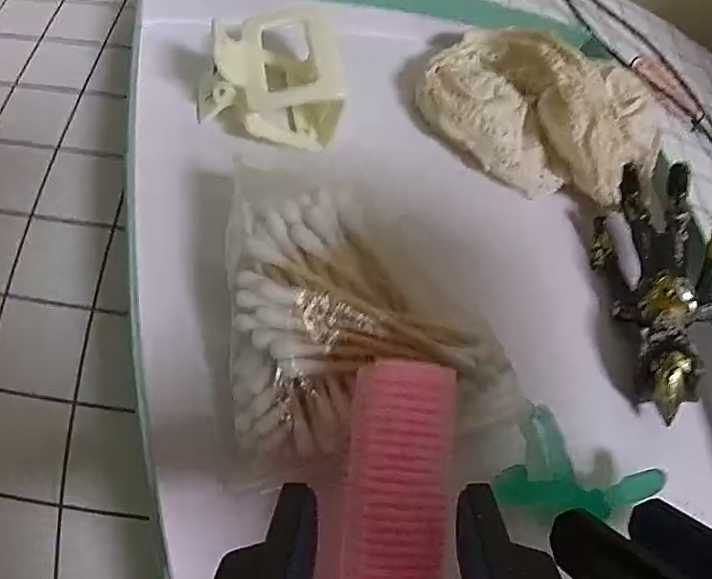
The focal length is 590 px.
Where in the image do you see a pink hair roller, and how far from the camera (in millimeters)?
(395, 508), 115 millimeters

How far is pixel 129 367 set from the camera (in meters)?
0.16

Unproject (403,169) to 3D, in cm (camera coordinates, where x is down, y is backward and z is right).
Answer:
(-4.7, -22.4, 1.8)

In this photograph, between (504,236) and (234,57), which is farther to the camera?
(504,236)

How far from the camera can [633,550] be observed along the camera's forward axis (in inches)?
5.07

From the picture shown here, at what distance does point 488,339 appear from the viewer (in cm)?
16.5

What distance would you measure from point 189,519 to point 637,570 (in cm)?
11.8

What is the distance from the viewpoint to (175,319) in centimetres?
16.8

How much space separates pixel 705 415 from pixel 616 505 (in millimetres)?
85

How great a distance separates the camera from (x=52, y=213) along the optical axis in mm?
174

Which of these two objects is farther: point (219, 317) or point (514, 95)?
point (514, 95)

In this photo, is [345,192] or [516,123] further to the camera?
[516,123]

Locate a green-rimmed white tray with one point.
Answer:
(385, 0)

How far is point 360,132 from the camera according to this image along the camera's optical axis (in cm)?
22.6

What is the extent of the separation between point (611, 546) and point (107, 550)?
0.13 meters

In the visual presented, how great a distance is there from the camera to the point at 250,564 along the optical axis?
91 mm

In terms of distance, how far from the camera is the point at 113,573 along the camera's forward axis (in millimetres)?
132

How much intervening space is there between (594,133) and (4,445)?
228 millimetres

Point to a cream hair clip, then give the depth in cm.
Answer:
(280, 86), 19.1 cm

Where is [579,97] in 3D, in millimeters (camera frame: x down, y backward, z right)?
(-78, -215, 87)
